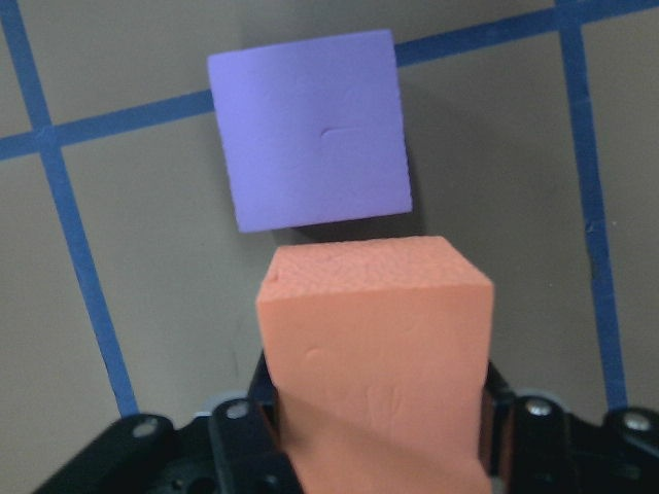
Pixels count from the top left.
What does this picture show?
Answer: A black gripper is at an orange-pink block, with a purple block beyond it on a grey surface marked with blue lines.
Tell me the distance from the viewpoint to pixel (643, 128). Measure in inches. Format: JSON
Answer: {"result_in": 8.6}
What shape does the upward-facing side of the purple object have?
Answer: It is roughly square.
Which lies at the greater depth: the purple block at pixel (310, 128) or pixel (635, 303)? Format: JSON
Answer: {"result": "pixel (635, 303)"}
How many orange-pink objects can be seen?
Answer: There is one.
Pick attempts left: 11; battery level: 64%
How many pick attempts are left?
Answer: 11 attempts
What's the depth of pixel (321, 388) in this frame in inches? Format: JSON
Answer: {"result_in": 4.7}
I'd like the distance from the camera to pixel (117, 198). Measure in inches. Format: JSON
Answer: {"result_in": 8.9}
